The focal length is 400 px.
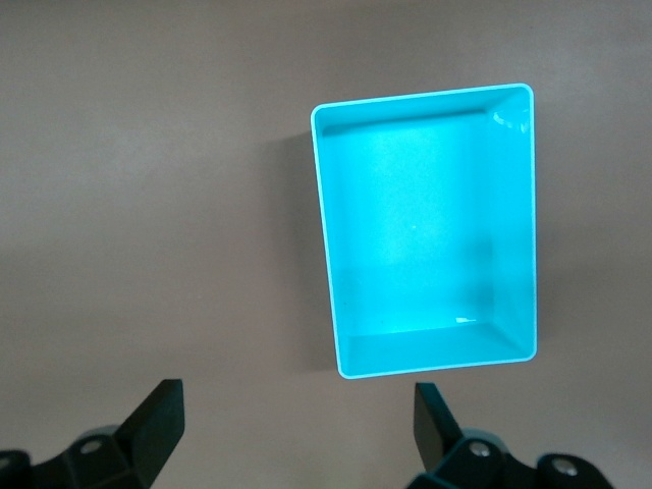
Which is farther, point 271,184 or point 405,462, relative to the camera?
point 405,462

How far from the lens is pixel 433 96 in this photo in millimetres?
414

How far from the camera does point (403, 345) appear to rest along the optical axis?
0.526 m

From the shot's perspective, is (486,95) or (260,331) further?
(260,331)

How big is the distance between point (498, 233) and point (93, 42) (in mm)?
581

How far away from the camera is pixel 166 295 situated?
55.2 cm

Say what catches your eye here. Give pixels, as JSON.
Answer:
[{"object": "open bin", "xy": [324, 246]}]

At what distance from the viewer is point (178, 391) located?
0.478ft

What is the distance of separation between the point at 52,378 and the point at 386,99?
0.604 m

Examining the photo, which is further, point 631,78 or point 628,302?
point 628,302

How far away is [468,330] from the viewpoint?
547 mm

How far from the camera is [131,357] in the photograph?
56.8 centimetres

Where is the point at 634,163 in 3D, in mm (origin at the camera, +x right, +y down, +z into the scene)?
(407, -110, 519)

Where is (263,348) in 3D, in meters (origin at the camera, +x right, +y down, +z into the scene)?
(-0.094, 0.147, 0.565)

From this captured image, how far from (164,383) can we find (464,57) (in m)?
0.515

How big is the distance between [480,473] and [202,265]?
498 mm

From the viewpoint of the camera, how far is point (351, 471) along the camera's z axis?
1.960 ft

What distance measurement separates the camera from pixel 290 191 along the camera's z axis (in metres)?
0.528
